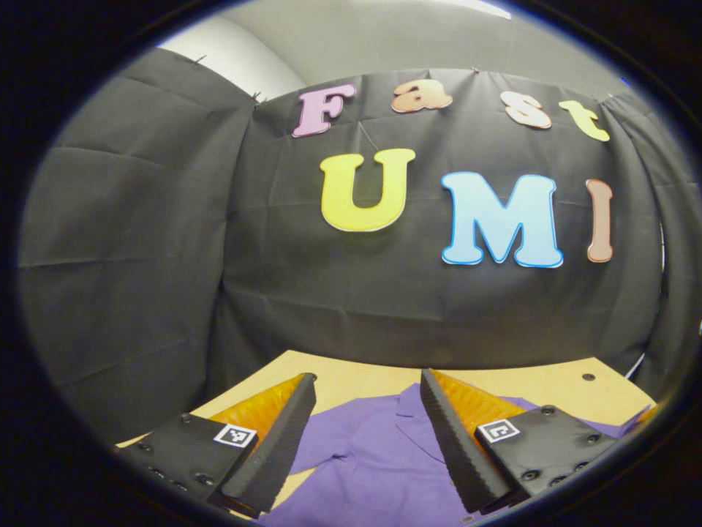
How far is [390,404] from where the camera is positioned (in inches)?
19.72

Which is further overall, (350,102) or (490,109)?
(350,102)

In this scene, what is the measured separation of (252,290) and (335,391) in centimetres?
64.5

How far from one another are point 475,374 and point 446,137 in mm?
938

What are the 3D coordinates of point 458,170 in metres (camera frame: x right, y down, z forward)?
(0.355, -0.358, 0.665)

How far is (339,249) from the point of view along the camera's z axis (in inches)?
32.85

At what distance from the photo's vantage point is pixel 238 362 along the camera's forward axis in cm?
105.6

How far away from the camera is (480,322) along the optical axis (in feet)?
2.067

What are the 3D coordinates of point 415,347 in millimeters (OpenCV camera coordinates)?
(213, 317, 711)

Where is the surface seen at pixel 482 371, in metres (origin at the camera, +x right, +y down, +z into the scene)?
(0.433, 0.406, 0.607)

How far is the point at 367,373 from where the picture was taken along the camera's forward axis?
26.49 inches

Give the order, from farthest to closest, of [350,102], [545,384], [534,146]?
[350,102], [534,146], [545,384]

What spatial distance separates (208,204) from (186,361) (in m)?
0.877

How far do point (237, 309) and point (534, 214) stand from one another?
129.8 cm

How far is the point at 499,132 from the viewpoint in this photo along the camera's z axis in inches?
23.29

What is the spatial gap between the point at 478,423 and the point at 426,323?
674 mm

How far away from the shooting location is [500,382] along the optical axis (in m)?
0.518

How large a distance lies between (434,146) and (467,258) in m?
0.472

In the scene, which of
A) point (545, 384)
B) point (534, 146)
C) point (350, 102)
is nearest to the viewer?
point (545, 384)

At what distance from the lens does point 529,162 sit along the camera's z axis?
55.1 centimetres

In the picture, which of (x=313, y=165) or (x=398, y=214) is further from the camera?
(x=313, y=165)

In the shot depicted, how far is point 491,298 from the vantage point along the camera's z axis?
2.010 ft

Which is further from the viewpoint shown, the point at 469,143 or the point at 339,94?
the point at 339,94
